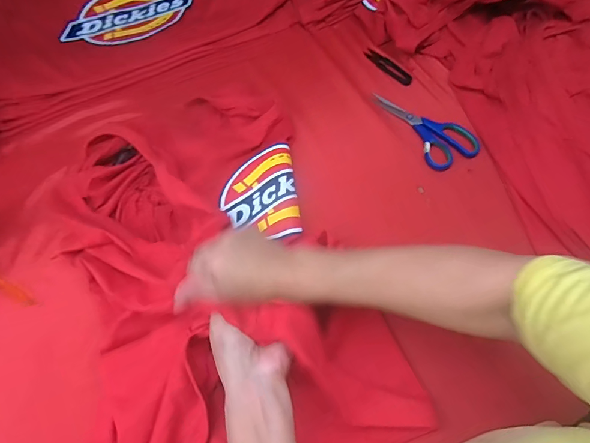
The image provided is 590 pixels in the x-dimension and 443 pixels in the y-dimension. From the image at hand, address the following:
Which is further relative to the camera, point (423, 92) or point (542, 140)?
point (423, 92)

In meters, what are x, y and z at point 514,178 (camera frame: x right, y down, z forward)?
(0.306, -0.060, 0.473)

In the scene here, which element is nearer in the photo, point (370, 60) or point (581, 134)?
point (581, 134)

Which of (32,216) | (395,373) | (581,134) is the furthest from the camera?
(32,216)

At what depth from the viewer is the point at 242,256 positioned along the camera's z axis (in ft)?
1.126

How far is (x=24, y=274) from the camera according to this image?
0.484 metres

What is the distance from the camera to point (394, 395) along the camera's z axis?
0.384 m

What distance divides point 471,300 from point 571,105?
0.361 metres

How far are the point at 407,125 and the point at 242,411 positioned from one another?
43.2 cm

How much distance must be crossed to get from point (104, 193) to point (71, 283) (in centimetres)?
12.3

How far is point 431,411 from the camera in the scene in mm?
378

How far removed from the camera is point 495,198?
470 millimetres

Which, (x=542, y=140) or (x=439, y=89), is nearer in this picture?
(x=542, y=140)

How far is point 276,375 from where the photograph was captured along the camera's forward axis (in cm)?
32.8

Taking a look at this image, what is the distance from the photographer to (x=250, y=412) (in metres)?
0.311

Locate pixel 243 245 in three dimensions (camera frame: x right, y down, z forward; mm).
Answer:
(-49, 23, 347)

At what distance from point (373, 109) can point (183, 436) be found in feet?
1.620

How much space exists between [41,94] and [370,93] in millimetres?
511

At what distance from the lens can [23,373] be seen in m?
0.432

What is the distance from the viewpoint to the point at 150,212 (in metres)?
0.491

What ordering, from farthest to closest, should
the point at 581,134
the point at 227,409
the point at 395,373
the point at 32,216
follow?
the point at 32,216 > the point at 581,134 > the point at 395,373 > the point at 227,409

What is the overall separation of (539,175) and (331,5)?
0.417 meters

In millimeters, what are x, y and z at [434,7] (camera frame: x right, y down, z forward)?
(219, -335, 533)
